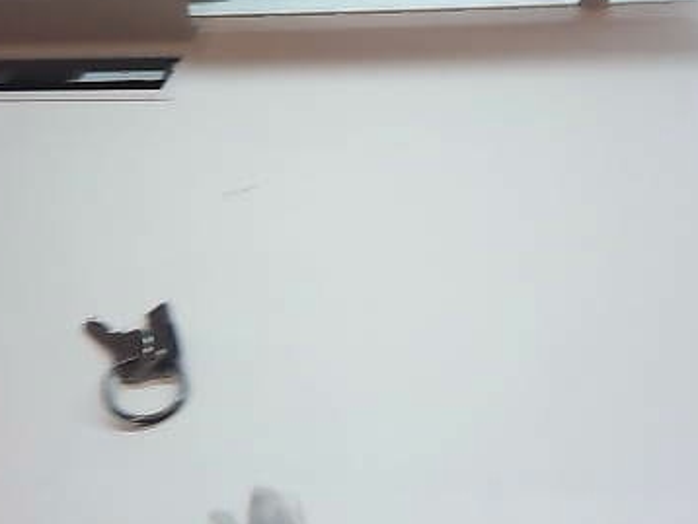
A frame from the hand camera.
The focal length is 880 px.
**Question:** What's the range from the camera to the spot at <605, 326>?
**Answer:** The spot at <605, 326> is at a depth of 399 millimetres.

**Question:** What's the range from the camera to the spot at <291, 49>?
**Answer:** The spot at <291, 49> is at a depth of 683 millimetres.

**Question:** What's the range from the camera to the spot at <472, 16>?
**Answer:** The spot at <472, 16> is at a depth of 713 millimetres.

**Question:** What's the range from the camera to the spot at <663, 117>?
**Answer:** The spot at <663, 117> is at a depth of 552 millimetres.

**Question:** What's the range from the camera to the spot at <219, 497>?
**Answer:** The spot at <219, 497> is at a depth of 339 millimetres.

